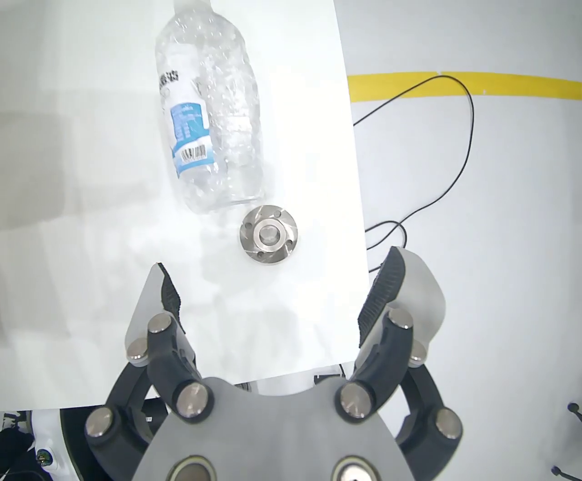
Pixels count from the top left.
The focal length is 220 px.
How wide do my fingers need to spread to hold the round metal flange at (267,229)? 5.6 cm.
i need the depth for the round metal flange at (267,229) 20.7 cm.
